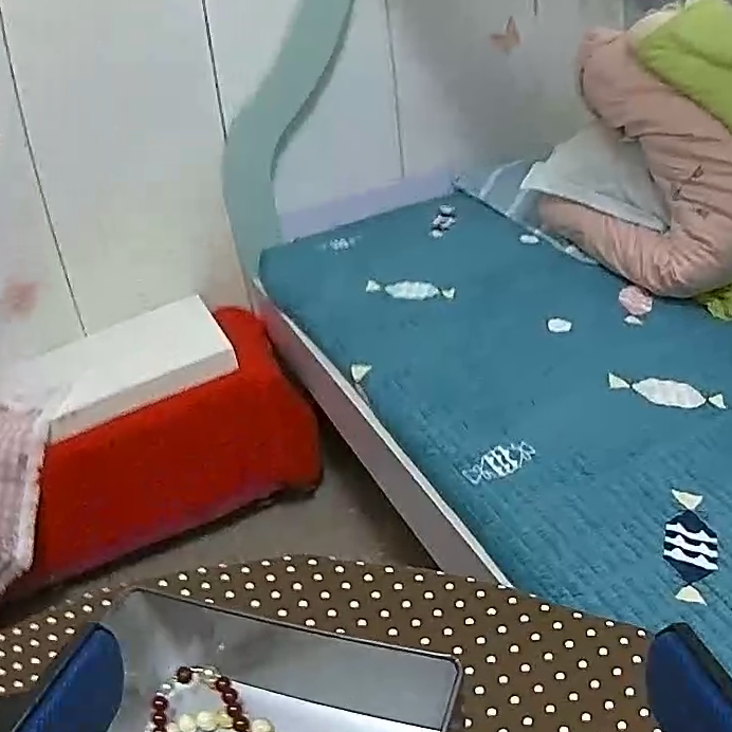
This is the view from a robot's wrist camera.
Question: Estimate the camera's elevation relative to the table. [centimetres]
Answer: 26.5 centimeters

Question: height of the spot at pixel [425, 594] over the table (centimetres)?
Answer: 0.0 centimeters

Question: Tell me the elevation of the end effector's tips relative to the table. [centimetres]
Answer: 15.5 centimeters

